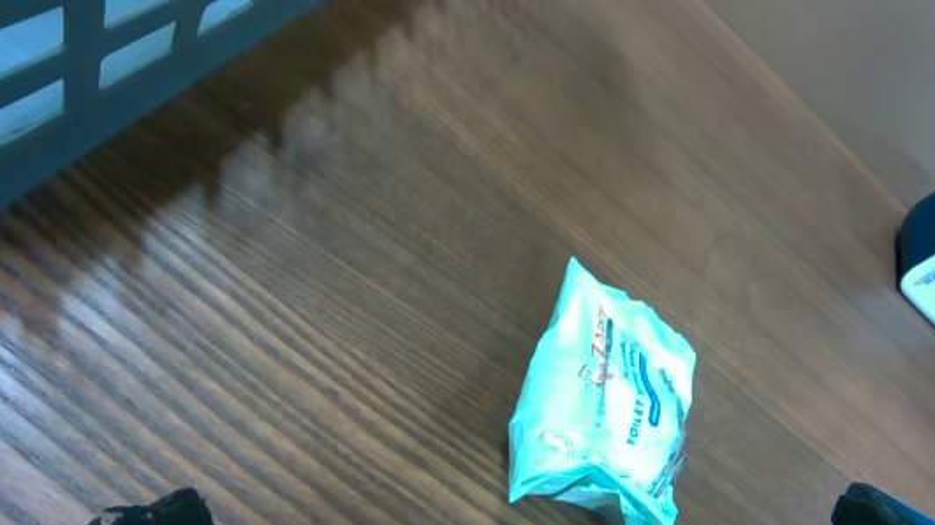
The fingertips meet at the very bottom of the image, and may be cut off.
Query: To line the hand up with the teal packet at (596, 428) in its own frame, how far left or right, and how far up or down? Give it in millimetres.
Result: You'd move 22 millimetres right and 57 millimetres down.
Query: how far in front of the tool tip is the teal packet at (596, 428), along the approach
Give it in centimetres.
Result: Estimated 10.1 centimetres.
